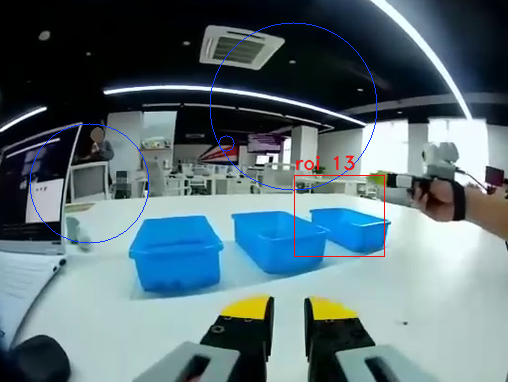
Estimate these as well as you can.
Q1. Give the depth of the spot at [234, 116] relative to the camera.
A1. roughly 5.14 metres

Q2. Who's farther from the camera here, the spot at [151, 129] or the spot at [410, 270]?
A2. the spot at [151, 129]

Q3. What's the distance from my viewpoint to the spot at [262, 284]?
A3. roughly 0.25 metres

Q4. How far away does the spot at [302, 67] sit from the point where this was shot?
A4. roughly 2.68 metres

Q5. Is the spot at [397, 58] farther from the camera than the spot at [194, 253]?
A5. yes

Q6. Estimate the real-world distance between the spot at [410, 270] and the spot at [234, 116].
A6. roughly 5.40 metres

